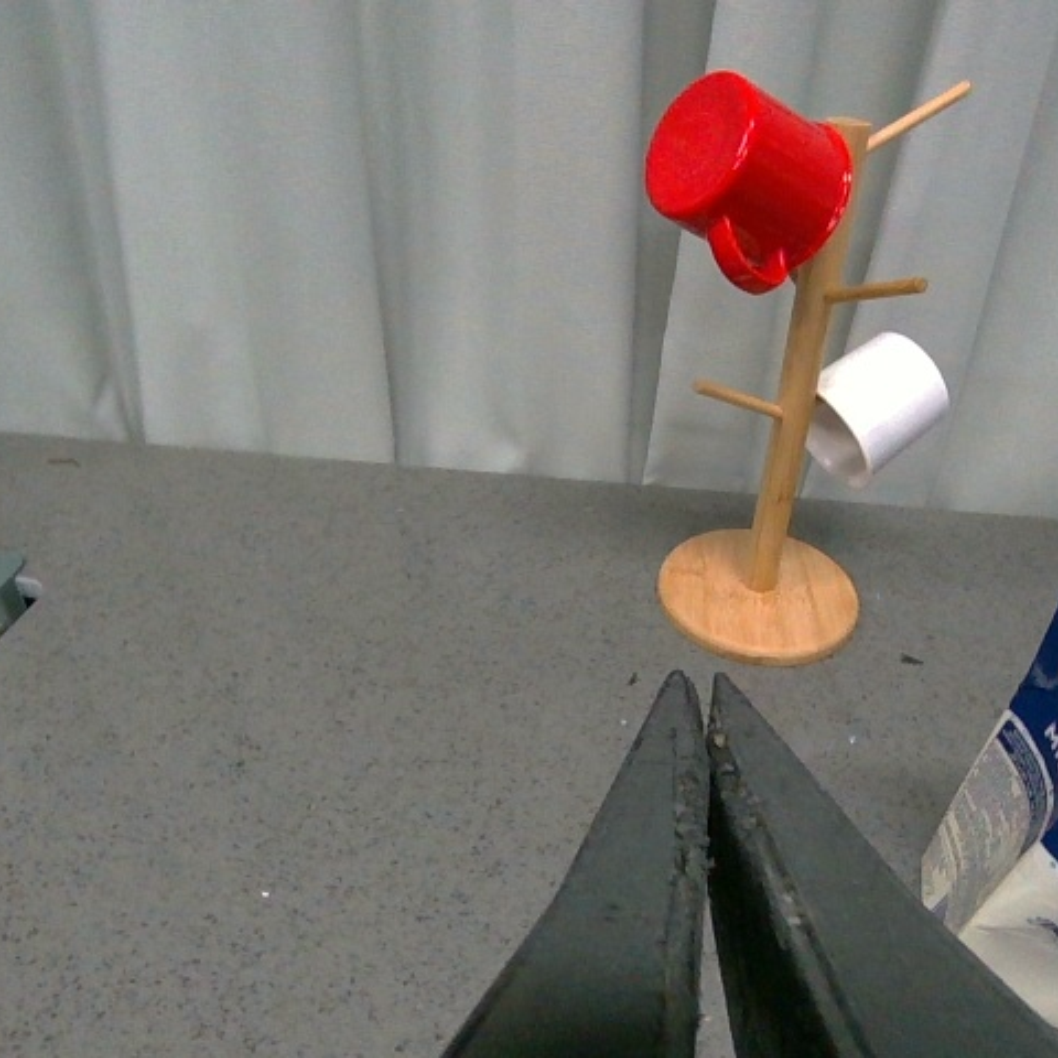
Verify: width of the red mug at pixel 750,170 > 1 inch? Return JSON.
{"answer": true}
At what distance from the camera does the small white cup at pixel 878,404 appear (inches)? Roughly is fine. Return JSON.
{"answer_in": 19}
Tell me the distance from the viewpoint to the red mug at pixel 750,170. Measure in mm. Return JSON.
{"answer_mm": 370}
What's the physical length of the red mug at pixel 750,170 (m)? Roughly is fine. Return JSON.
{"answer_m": 0.09}
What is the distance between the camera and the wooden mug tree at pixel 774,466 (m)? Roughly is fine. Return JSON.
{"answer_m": 0.52}
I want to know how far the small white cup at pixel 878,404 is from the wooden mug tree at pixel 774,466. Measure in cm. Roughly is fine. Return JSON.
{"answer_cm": 7}
